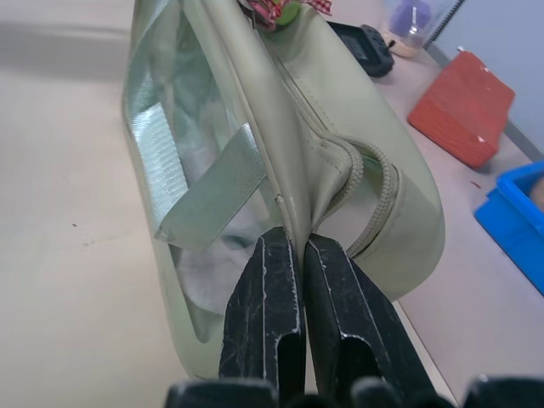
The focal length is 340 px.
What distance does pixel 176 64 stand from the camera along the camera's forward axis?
0.20m

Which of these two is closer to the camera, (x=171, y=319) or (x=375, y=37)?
(x=171, y=319)

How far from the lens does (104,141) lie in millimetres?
277

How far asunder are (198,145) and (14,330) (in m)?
0.14

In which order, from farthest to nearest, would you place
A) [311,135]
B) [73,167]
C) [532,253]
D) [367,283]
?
[532,253] → [73,167] → [311,135] → [367,283]

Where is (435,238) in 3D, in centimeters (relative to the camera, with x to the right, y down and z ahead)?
(6.2, 1.3, 12.5)

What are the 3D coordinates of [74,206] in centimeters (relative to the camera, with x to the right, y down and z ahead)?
(-13.8, 0.2, 23.6)

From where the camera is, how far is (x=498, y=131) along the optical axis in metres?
0.46

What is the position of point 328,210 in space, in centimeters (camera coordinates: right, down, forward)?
(1.8, 0.2, 10.1)

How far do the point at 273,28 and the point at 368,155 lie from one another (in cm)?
10.7

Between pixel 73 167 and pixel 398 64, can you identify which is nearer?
pixel 73 167

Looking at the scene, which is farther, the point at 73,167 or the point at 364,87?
the point at 73,167

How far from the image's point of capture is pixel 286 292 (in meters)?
0.07

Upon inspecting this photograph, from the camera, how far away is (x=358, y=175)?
103 millimetres

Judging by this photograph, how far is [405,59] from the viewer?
59.9cm

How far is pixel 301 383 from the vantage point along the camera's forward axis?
61 mm

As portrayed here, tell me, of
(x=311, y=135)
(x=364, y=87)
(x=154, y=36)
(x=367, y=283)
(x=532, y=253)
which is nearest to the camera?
(x=367, y=283)

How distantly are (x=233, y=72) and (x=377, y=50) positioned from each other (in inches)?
19.04

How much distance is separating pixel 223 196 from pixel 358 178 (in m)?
0.05

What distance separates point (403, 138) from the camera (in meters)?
0.13

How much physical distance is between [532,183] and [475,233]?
117 mm

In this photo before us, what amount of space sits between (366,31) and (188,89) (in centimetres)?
44.9

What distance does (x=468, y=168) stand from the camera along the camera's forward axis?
44.6 cm
